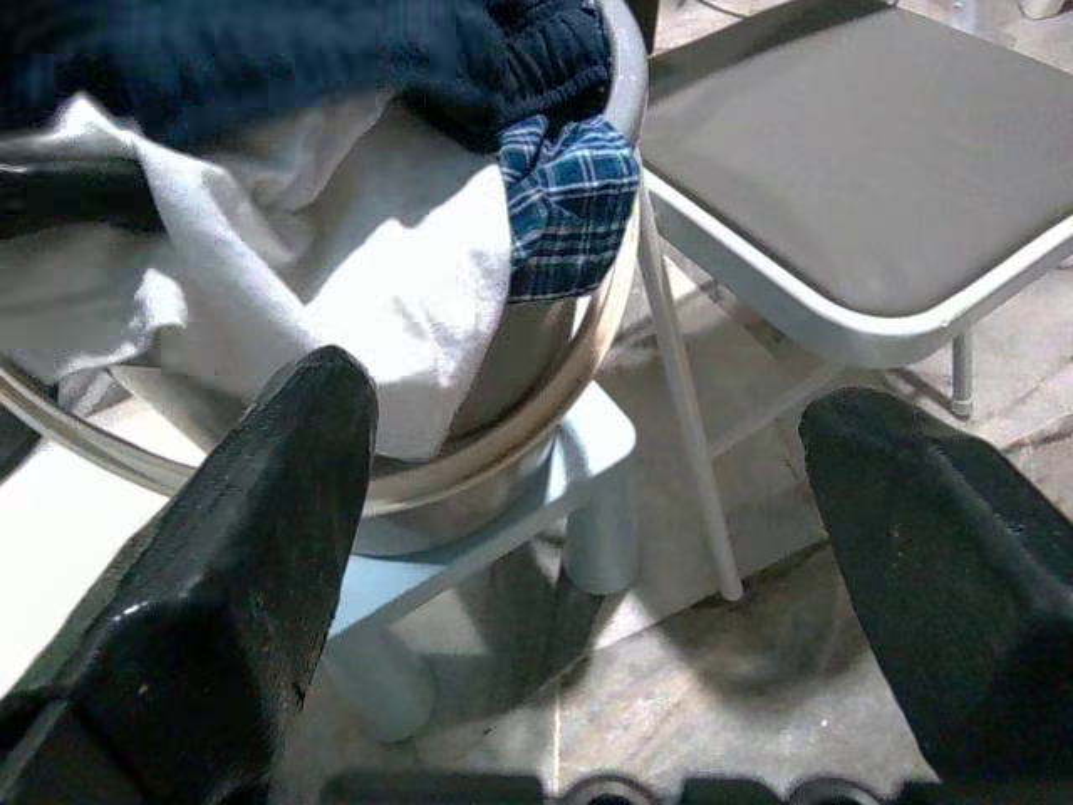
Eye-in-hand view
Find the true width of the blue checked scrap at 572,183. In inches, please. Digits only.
1.8
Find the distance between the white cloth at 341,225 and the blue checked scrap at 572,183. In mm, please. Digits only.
82
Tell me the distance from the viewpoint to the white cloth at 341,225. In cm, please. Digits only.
23.2
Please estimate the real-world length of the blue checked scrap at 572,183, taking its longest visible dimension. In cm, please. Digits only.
6.7
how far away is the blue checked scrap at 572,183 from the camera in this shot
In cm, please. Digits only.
24.2
